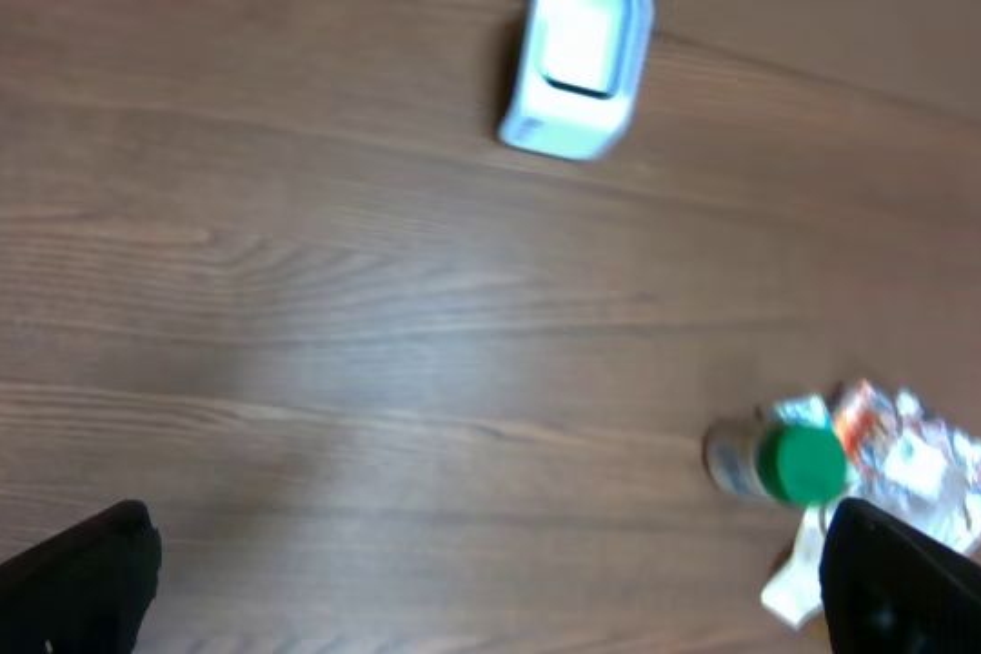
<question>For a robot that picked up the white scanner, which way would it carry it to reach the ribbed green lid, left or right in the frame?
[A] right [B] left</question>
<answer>A</answer>
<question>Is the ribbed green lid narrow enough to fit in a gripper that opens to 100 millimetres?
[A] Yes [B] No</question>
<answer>A</answer>
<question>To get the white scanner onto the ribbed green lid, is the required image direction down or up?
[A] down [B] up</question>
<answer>A</answer>
